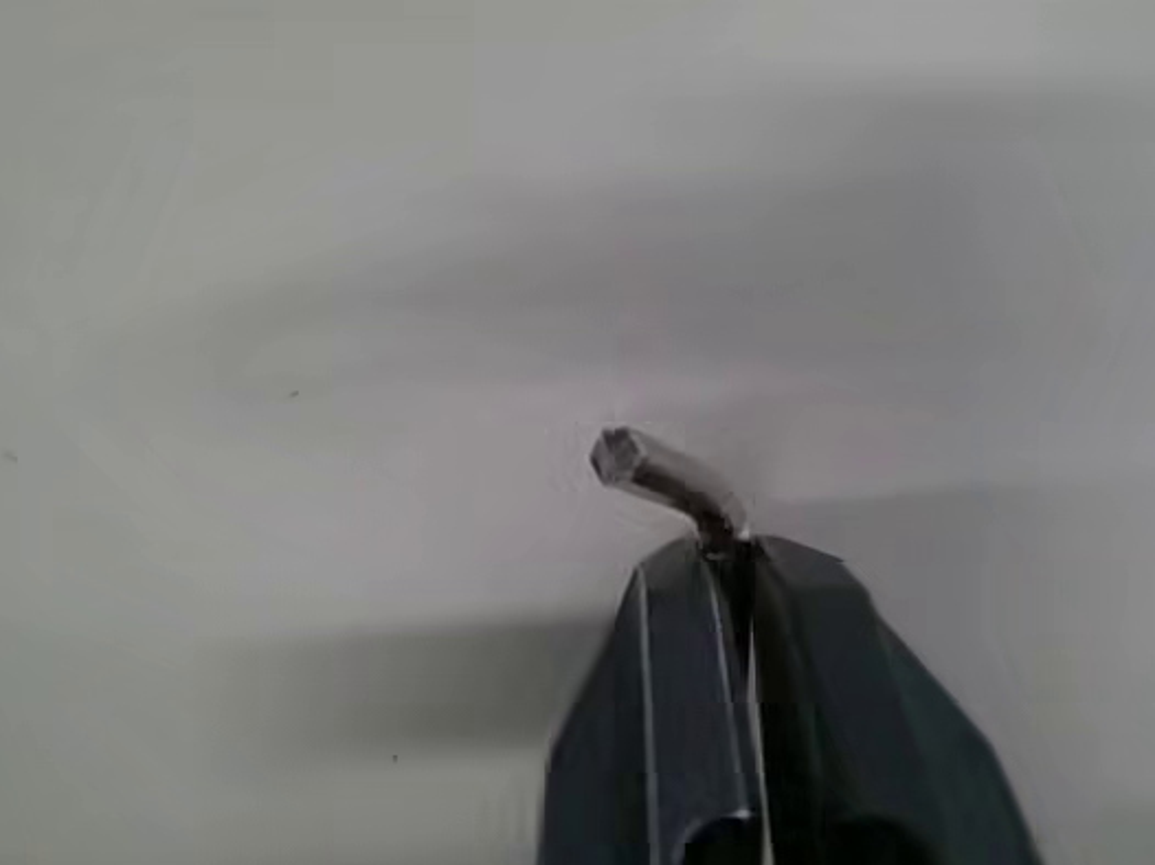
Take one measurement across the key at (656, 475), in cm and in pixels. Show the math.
Physical span ≈ 2.1 cm
Edge pixels: (596, 441), (745, 526)
Apparent span = √((745 - 596)² + (526 - 441)²) = 172 px
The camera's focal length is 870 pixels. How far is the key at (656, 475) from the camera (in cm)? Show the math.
Depth = focal length × physical span / apparent span = 870 × 2.1 / 172 = 10.6 cm
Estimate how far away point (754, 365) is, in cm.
10.4
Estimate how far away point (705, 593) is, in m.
0.081
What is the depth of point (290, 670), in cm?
9.6
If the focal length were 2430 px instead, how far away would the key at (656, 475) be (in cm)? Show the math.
Depth = focal length × physical span / apparent span = 2430 × 2.1 / 172 = 29.7 cm
